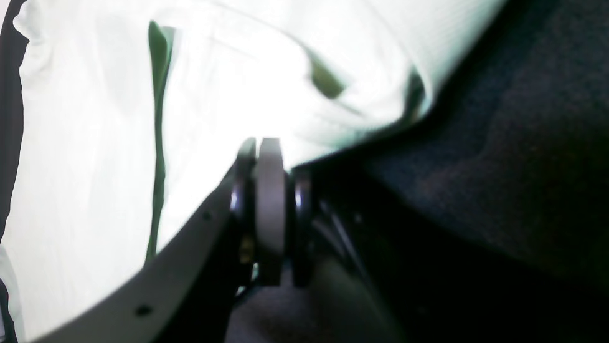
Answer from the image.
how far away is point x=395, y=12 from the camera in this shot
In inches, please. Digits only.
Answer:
3.7
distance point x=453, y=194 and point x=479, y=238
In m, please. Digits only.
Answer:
0.013
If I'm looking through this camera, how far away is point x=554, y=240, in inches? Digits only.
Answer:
3.3
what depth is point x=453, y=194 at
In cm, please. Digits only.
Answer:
9.7
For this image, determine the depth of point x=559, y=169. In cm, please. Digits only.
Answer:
8.3
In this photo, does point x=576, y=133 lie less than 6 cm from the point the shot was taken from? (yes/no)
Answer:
no
